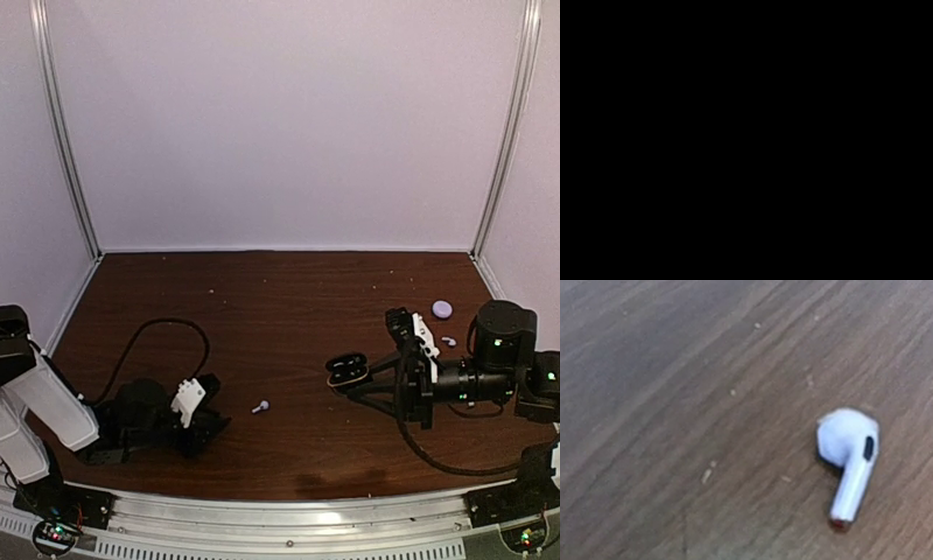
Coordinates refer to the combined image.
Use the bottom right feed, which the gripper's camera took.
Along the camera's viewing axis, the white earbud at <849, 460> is 5.0 inches out.
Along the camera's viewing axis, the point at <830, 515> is 4.9 inches out.
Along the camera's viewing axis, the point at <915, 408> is 6.0 inches out.
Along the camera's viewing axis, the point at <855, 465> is 4.9 inches out.
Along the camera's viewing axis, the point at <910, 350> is 6.8 inches out.
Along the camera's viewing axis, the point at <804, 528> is 4.9 inches out.
